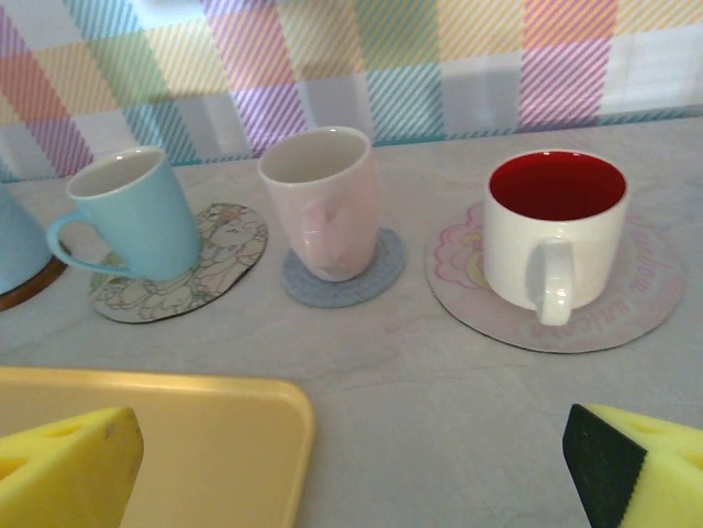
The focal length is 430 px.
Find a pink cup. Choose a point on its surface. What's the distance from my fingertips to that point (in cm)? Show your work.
Where the fingertips would meet: at (353, 428), depth ≈ 9.3 cm
Pink cup: at (323, 201), depth ≈ 28.0 cm
Ahead = object depth - fingertip depth = 28.0 - 9.3 = 18.7 cm
Right of the fingertips ≈ -1.6 cm
Down from the fingertips ≈ -7.6 cm
Distance = √(ahead² + right² + down²) = √(18.7² + (-1.6)² + (-7.6)²) = 20.2 cm
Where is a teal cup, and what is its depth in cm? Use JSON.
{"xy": [126, 215], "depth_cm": 34.3}
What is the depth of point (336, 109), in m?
0.55
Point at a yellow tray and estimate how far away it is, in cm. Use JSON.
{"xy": [225, 446], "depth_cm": 26.5}
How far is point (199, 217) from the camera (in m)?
0.48
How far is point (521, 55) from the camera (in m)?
0.47
